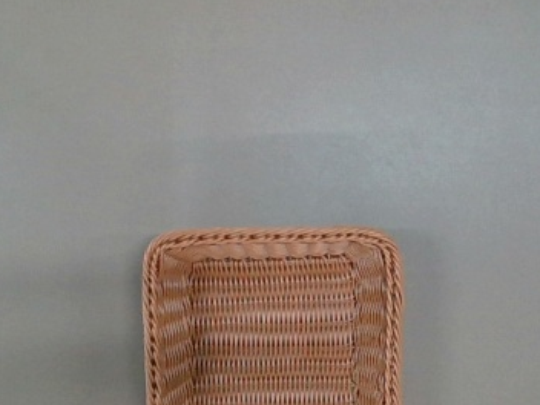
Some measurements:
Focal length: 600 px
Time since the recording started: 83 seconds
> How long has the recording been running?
The recording has been running for 83 seconds.
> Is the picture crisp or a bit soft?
A bit soft and grainy
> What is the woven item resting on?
A plain grey surface
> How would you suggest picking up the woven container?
Grip it gently by its braided rim and lift it evenly so the weave isn't strained.
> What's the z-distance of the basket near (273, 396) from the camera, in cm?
61.3
